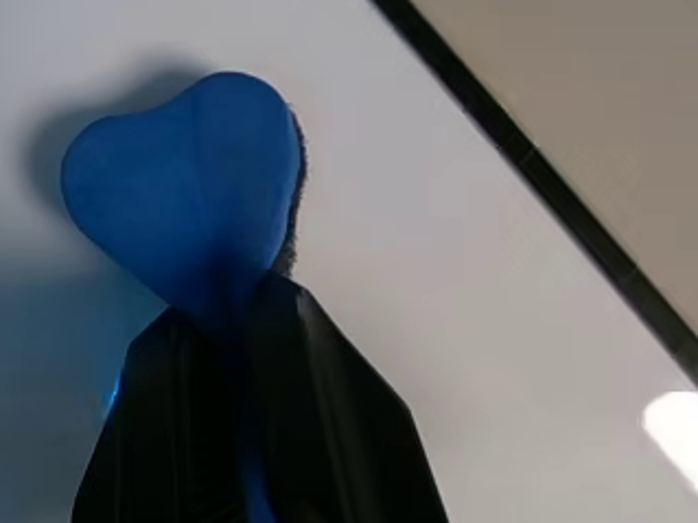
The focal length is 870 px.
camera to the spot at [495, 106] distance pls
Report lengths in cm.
15.8 centimeters from the camera.

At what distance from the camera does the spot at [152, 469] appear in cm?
I'd say 9.2 centimeters.

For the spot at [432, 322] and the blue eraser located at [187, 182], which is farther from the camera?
Looks like the spot at [432, 322].

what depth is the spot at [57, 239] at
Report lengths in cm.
It's about 15.1 centimeters away.

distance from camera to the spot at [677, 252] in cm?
About 16.3 centimeters.

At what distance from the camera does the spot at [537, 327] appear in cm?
It's roughly 16.1 centimeters from the lens.

